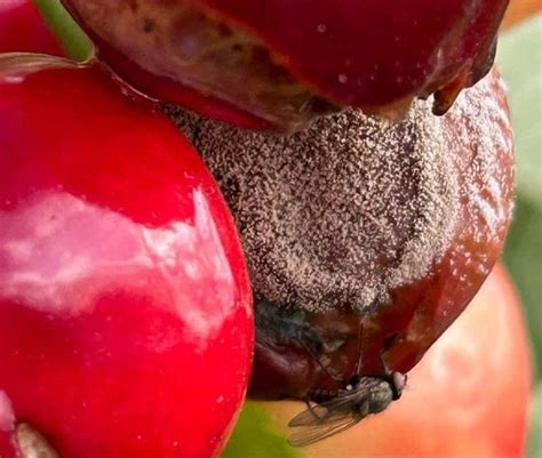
I want the one farther from the camera, the fly located at (347, 407) or the red cherry located at (448, 393). the red cherry
I want to know how far the spot at (116, 329) is from the camera. 6.3cm
need distance the fly located at (347, 407) to the rotting cherry located at (363, 232) 1.2cm
